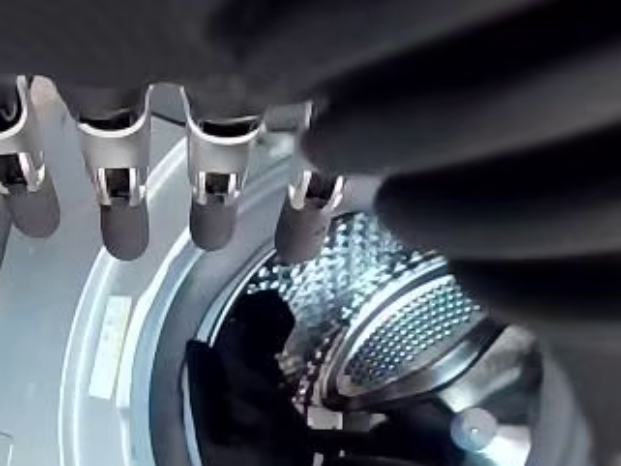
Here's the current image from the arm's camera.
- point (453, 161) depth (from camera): 6.8 cm.
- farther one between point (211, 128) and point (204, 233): Point (204, 233).
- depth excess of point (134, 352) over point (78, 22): 39.9 cm.
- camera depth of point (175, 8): 7.1 cm.
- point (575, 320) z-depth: 7.1 cm.
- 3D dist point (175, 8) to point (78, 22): 1.5 cm.
